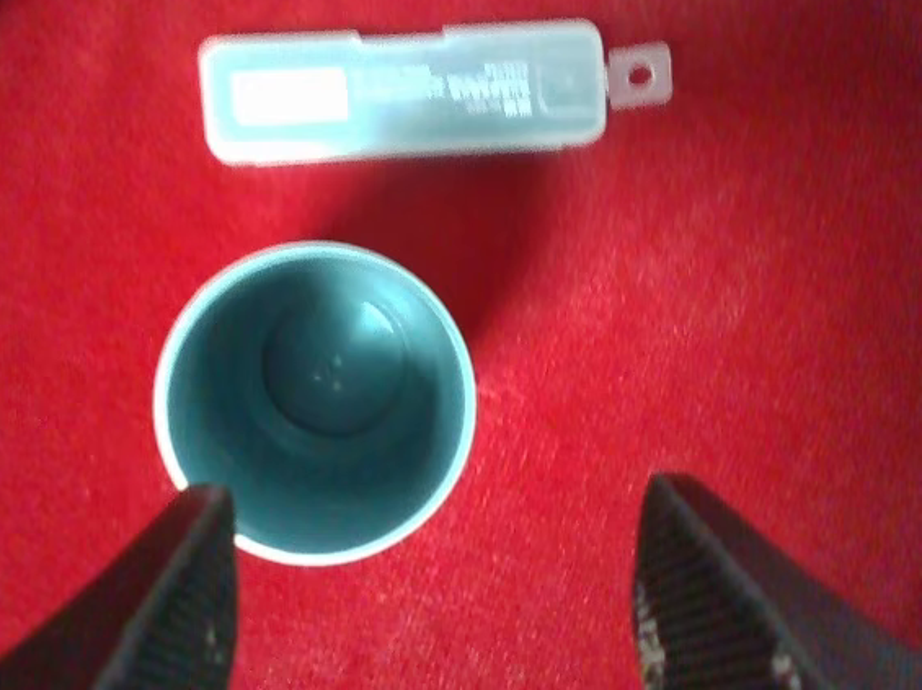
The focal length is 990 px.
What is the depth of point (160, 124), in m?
0.316
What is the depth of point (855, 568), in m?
0.331
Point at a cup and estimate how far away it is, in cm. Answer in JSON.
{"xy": [314, 389], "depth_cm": 32.2}
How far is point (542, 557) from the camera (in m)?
0.329
